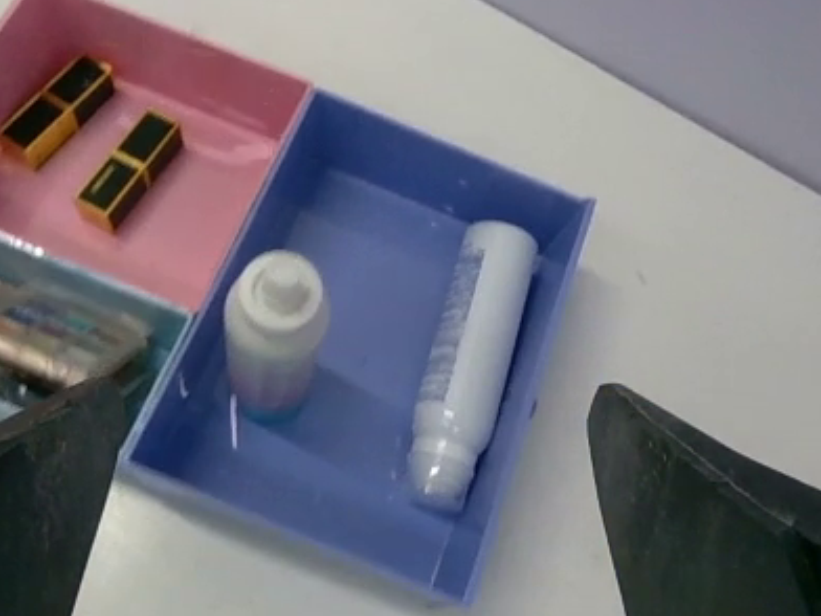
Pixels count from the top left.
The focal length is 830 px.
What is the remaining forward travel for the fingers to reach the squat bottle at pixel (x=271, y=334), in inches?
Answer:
About 4.6in
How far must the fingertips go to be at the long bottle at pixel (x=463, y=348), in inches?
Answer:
About 11.3in
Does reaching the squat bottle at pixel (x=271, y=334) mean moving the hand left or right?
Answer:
Left
